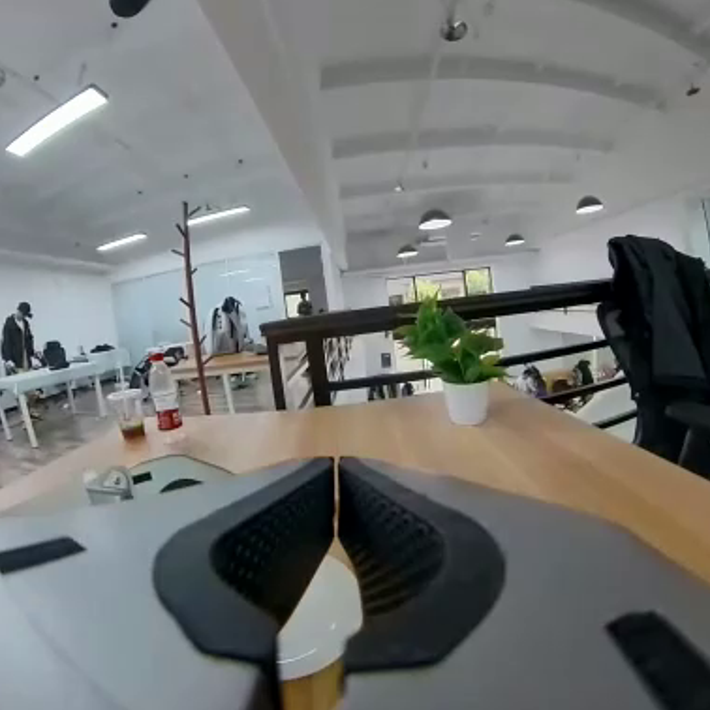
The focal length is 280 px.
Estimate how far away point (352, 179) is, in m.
5.074
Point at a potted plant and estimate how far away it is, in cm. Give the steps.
Location: (461, 354)
Edge pixels: (424, 300), (488, 397)
Apparent size = √((488 − 424)² + (397 − 300)²) = 116 px
Actual size ≈ 24.6 cm
Depth = focal length × actual size ÷ apparent size = 280 × 24.6 ÷ 116 = 59.4 cm
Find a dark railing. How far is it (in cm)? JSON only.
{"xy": [310, 331], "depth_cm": 94.1}
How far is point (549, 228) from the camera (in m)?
5.891
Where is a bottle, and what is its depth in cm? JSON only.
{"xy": [164, 391], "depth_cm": 61.7}
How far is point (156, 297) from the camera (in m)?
5.838
